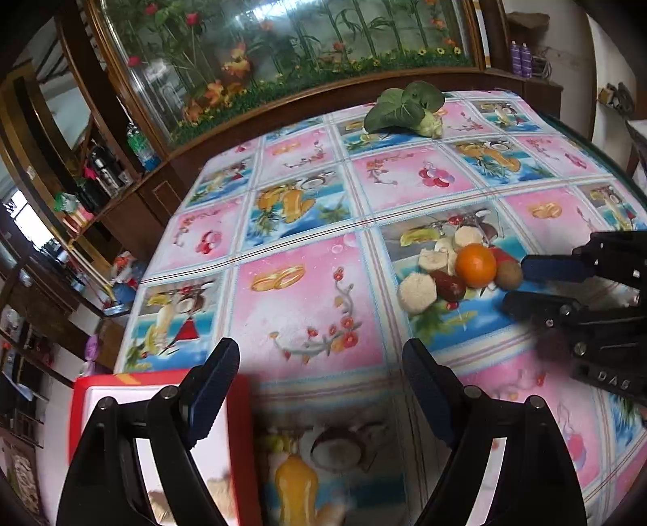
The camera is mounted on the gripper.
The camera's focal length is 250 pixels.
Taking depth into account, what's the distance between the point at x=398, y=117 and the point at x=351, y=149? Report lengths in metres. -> About 0.09m apart.
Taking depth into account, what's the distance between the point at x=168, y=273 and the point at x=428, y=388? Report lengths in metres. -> About 0.31m apart.
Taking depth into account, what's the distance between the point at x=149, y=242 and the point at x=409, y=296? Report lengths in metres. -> About 1.60m apart.
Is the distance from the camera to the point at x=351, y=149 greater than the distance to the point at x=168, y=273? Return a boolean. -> True
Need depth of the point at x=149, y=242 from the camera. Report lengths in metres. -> Maybe 1.28m.
